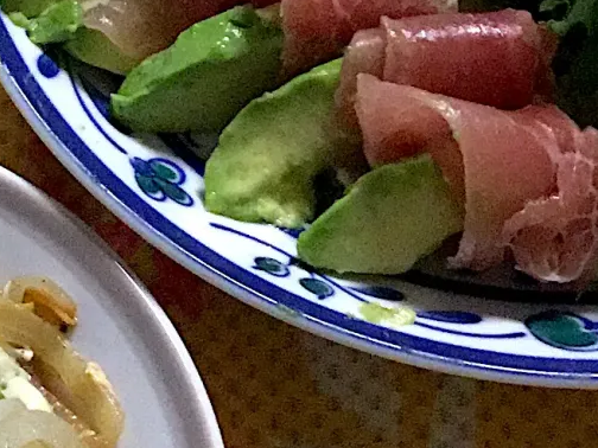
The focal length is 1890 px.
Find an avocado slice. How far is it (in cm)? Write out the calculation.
Pixel: (385, 221)
Opposite edges: (301, 258), (452, 190)
Span in pixels = √((452 - 301)² + (258 - 190)²) = 166 px
Actual span ≈ 3.1 cm
Depth = focal length · actual span / span in pixels = 1890 · 3.1 / 166 = 35.3 cm
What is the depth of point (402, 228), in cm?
35.8
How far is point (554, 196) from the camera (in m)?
0.35
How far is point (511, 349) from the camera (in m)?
0.34
